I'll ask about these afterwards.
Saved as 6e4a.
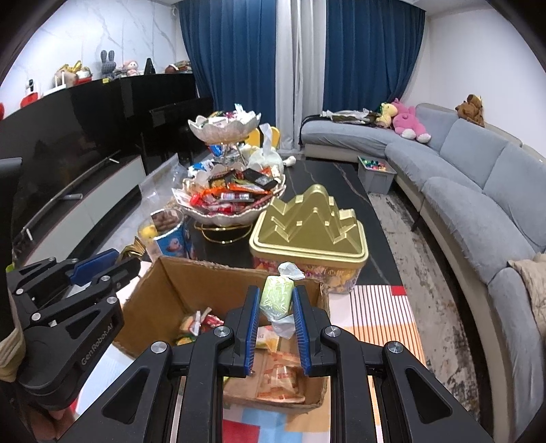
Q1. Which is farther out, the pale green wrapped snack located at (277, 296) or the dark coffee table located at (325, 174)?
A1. dark coffee table

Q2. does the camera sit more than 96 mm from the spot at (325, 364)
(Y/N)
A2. N

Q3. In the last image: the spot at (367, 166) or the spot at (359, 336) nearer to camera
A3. spot at (359, 336)

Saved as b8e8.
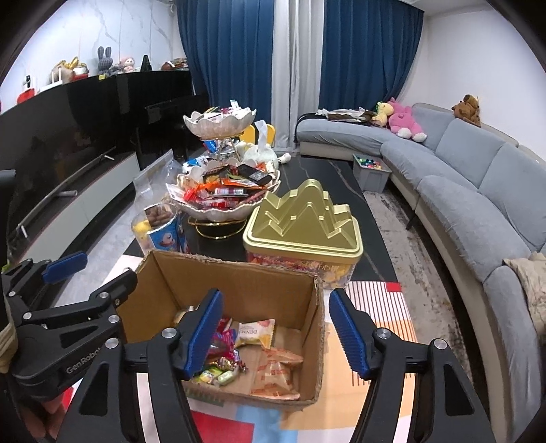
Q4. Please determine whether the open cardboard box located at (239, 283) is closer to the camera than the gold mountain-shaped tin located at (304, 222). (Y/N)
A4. Y

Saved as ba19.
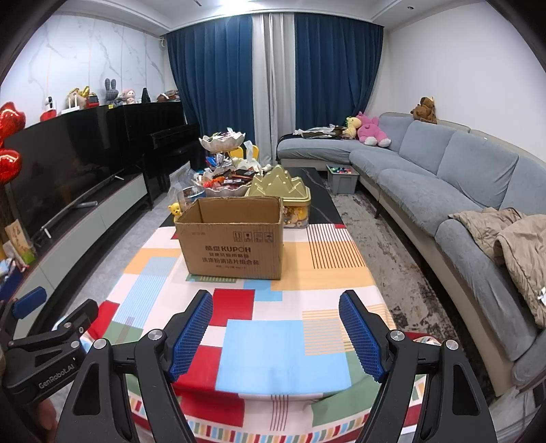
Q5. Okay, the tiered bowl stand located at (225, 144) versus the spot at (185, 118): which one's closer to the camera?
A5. tiered bowl stand located at (225, 144)

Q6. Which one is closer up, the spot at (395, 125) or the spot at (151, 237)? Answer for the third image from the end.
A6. spot at (151, 237)

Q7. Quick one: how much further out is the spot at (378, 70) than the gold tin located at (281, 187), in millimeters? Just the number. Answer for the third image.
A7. 1381

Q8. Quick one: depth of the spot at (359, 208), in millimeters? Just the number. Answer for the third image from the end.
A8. 625

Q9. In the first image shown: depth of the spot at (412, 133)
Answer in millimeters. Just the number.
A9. 1515

